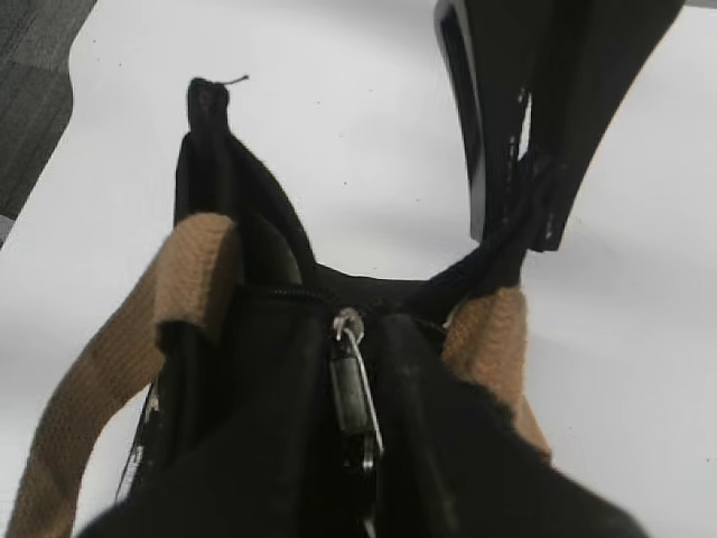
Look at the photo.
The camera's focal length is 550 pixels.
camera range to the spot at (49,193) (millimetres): 323
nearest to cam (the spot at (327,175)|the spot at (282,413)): spot at (282,413)
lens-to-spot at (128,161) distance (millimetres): 336
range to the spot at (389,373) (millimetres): 100
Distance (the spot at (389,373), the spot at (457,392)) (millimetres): 16
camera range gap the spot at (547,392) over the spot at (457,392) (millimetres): 218
